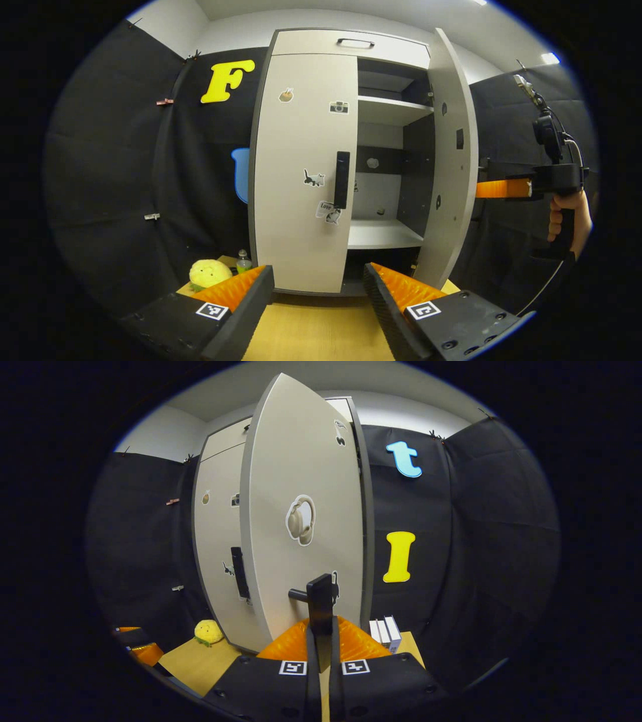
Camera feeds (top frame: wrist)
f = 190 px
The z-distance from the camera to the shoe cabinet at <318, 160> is 450 millimetres.
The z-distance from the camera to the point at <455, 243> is 316 millimetres.
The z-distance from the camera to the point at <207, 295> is 80 millimetres.
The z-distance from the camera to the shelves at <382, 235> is 568 millimetres.
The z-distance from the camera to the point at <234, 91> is 791 millimetres.
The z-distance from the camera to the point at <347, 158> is 412 millimetres.
